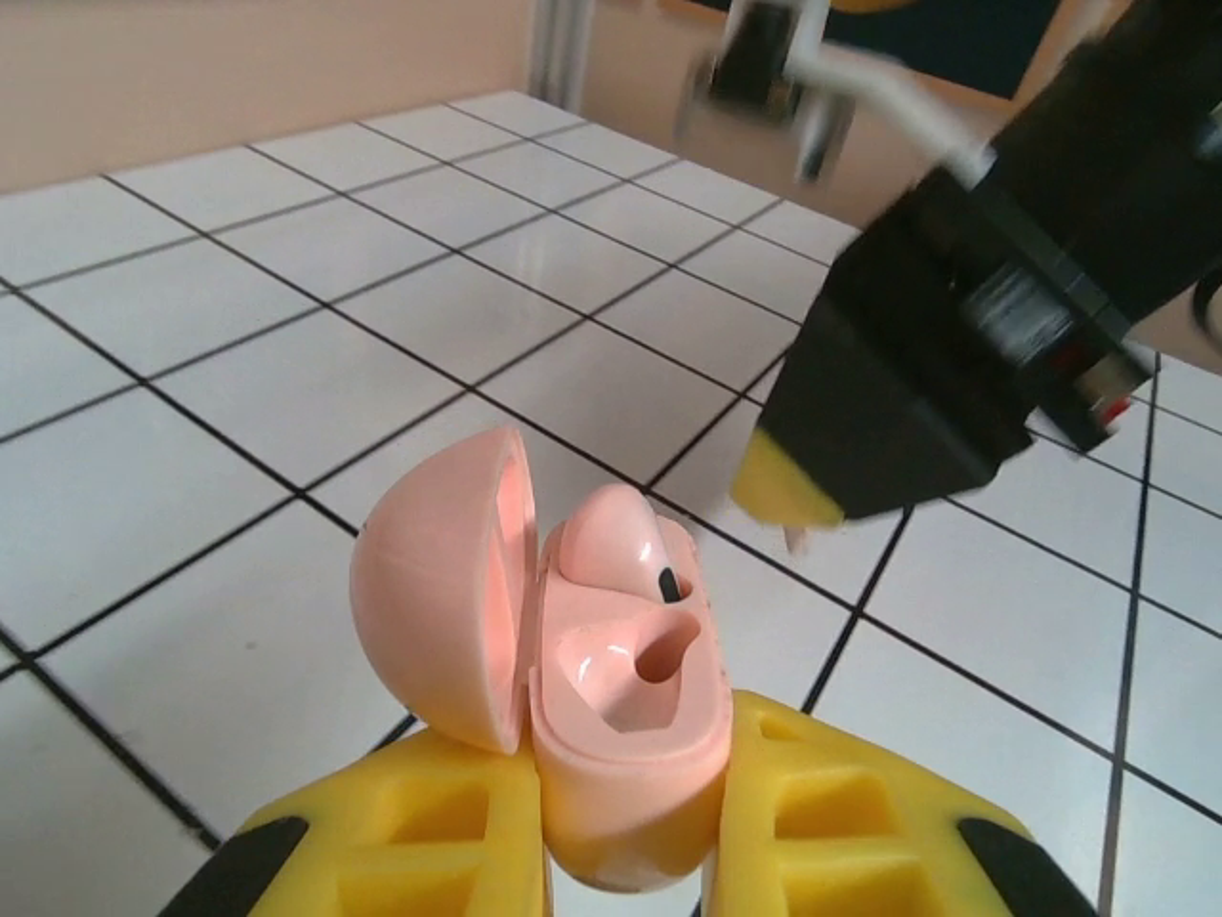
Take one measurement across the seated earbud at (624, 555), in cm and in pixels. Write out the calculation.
True size ≈ 1.3 cm
Edge pixels: (616, 590), (639, 492)
Apparent size = √((639 - 616)² + (590 - 492)²) = 101 px
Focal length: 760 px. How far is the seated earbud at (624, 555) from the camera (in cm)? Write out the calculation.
Distance = focal length × true size / apparent size = 760 × 1.3 / 101 = 9.8 cm
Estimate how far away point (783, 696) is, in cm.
26.2
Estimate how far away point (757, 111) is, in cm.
18.1
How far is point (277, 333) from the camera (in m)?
0.369
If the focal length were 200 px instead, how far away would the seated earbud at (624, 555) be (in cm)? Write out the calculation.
Distance = focal length × true size / apparent size = 200 × 1.3 / 101 = 2.6 cm
